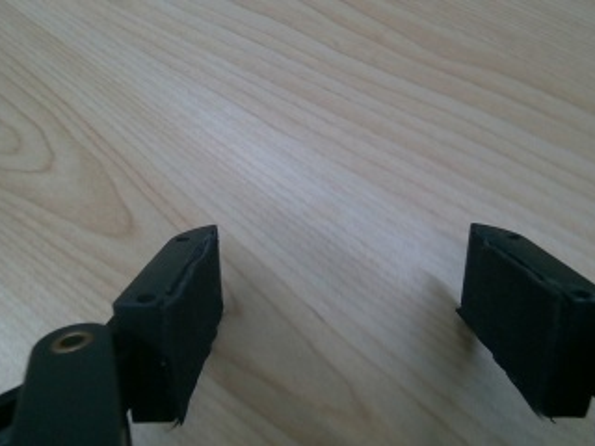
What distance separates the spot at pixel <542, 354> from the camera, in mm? approx. 66 mm
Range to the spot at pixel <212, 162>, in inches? approx. 5.1 in
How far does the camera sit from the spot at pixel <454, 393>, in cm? approx. 10.1 cm
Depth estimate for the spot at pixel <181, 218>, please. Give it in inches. approx. 4.8 in
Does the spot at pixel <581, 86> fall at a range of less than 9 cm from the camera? no
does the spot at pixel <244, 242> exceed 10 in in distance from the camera no
